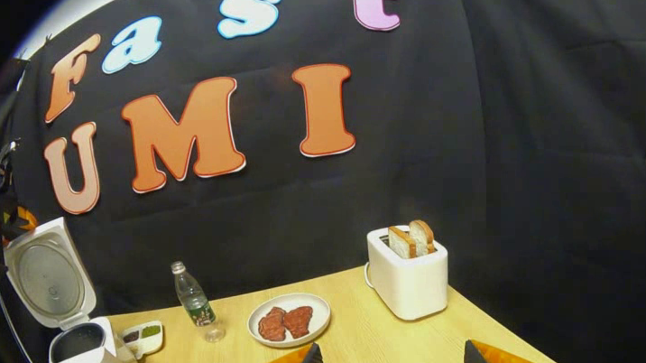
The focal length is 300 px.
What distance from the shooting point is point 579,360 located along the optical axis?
433mm

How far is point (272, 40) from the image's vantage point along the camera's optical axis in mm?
734

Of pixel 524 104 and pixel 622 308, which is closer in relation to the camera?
pixel 622 308

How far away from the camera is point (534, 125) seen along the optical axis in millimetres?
650

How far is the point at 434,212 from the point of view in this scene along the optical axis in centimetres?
84.6

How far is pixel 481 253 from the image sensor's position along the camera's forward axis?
2.898 ft

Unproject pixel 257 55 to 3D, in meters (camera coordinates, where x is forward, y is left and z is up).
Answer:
(0.734, 0.203, 0.404)

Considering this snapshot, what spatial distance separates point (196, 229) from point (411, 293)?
622 mm

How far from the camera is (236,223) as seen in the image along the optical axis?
2.578ft

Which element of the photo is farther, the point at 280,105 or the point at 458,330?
the point at 280,105

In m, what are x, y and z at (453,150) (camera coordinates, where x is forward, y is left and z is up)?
(0.837, -0.403, 0.121)

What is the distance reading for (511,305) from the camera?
74.0cm

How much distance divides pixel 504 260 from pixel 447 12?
3.335 feet

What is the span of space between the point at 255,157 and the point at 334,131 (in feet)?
0.744

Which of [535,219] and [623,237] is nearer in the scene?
[623,237]

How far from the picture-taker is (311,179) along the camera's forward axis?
793 millimetres

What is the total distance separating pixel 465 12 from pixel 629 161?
0.817 metres
